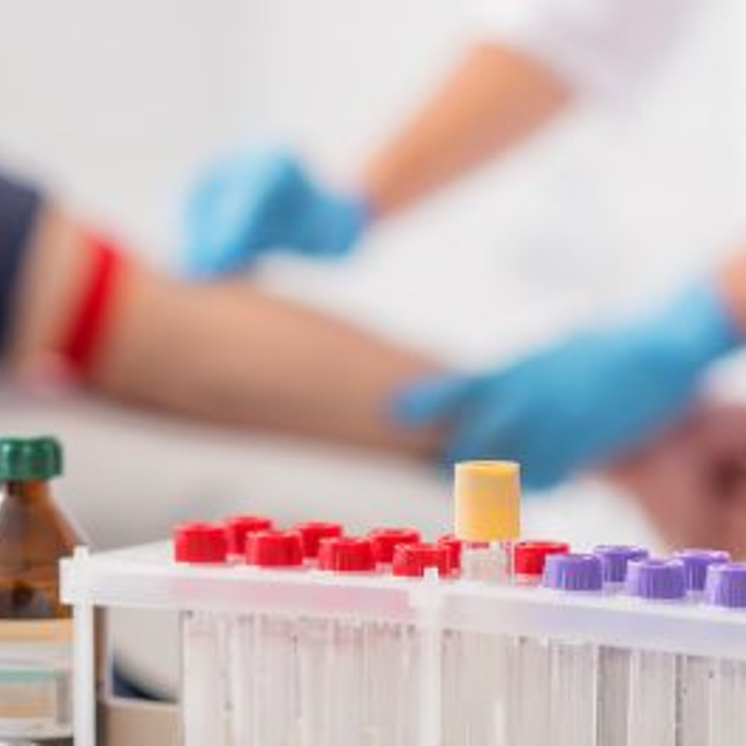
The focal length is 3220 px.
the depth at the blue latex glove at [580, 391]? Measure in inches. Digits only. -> 70.9
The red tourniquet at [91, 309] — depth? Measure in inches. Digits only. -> 71.5
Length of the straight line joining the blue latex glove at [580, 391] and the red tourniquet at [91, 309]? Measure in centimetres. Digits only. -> 27.8
